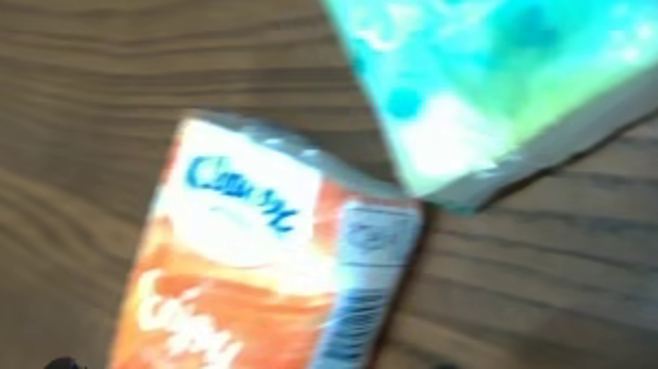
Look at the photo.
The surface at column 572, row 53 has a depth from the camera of 11.1 cm.
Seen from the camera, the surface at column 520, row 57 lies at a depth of 11.6 cm.
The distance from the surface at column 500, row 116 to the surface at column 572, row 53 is 1.5 cm.
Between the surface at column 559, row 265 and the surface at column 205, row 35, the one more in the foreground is the surface at column 559, row 265.
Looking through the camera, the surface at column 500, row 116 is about 11.8 cm away.
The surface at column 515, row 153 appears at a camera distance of 12.0 cm.
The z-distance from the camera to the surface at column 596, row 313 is 13.3 cm.
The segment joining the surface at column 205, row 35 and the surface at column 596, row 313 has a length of 12.4 cm.
